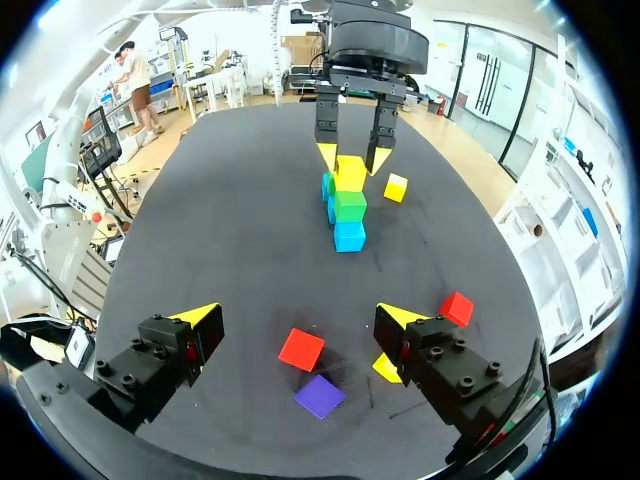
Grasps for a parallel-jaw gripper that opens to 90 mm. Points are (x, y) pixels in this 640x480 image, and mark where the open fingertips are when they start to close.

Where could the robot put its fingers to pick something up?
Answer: [[379, 186], [408, 197]]

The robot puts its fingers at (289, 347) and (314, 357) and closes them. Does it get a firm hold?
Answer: No

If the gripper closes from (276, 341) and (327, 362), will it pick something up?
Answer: Yes

